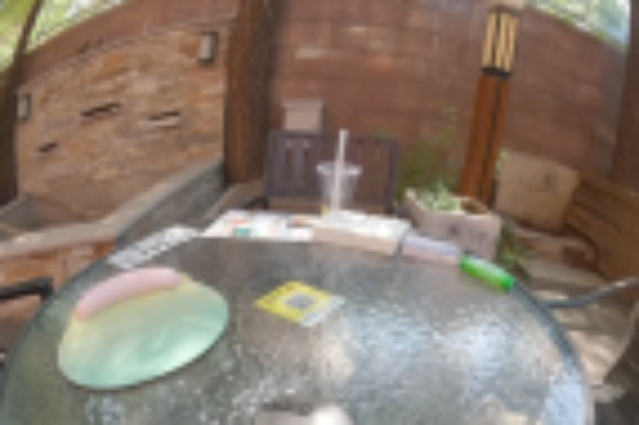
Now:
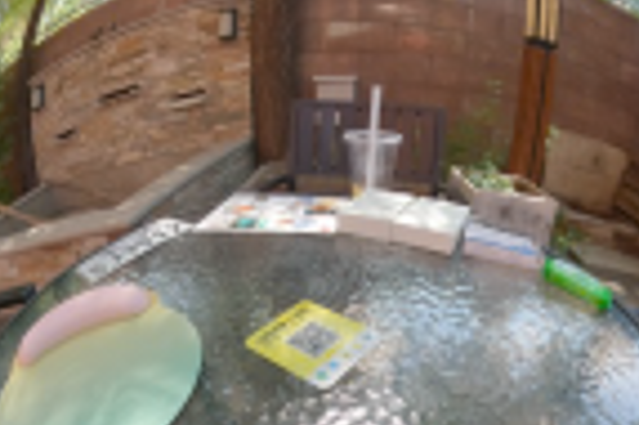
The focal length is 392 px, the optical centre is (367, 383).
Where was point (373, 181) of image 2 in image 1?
[338, 203]
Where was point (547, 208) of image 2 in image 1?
[492, 225]
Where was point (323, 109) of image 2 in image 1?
[295, 139]
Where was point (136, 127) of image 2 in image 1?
[114, 145]
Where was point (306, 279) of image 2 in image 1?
[291, 269]
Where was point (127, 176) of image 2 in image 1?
[102, 193]
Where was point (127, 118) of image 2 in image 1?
[105, 136]
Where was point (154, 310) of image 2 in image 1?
[186, 285]
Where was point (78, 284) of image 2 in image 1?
[111, 270]
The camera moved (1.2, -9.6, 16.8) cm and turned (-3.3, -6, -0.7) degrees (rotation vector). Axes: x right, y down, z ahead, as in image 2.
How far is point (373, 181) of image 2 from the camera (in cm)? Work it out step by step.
Same point in image 1: (338, 203)
Lens distortion: too large to triangulate
Depth by eye ≈ 54.3 cm
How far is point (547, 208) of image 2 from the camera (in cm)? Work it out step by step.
Same point in image 1: (492, 225)
Lens distortion: too large to triangulate
Depth by eye ≈ 150.1 cm
